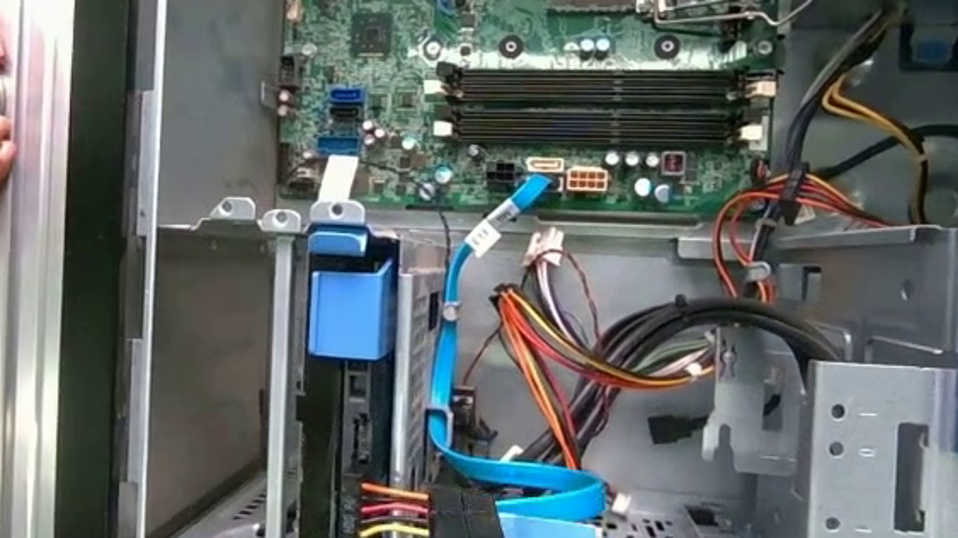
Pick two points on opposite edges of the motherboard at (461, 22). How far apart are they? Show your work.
Physical span ≈ 24.3 cm
Edge pixels: (287, 18), (780, 32)
Apparent span = √((780 − 287)² + (32 − 18)²) = 493 px
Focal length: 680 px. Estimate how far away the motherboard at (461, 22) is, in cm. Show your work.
Depth = focal length × physical span ÷ apparent span = 680 × 24.3 ÷ 493 = 33.5 cm
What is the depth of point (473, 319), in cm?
35.0
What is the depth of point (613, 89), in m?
0.324
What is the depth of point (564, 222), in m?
0.343
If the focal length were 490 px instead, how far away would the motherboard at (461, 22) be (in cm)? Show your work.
Depth = focal length × physical span ÷ apparent span = 490 × 24.3 ÷ 493 = 24.2 cm
